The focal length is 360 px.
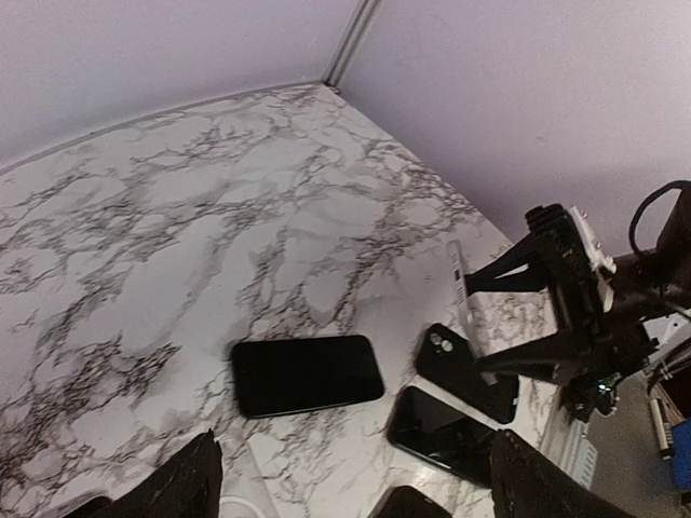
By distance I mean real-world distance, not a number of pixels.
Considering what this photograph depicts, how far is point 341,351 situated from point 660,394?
2.571 feet

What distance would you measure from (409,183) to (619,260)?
0.41 m

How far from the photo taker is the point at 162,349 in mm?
290

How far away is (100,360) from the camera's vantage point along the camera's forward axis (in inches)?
10.11

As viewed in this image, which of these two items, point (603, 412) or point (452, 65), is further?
point (452, 65)

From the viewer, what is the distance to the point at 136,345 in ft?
0.92

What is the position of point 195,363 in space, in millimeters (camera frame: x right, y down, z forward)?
(-139, 86, 296)

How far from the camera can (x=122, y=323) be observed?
28.5 cm

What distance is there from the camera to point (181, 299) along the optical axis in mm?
326

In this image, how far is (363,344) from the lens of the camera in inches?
14.65

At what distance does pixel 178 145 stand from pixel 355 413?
407mm

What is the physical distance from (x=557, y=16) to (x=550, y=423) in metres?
0.67

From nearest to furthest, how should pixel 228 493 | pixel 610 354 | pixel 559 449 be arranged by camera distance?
pixel 610 354 < pixel 228 493 < pixel 559 449

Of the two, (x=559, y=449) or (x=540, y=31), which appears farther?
(x=540, y=31)

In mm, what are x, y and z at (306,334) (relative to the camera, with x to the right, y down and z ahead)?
(-47, 68, 362)

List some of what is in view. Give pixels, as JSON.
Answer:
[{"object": "held phone", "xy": [459, 283]}]

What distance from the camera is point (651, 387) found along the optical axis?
23.33 inches

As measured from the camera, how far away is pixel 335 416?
322mm
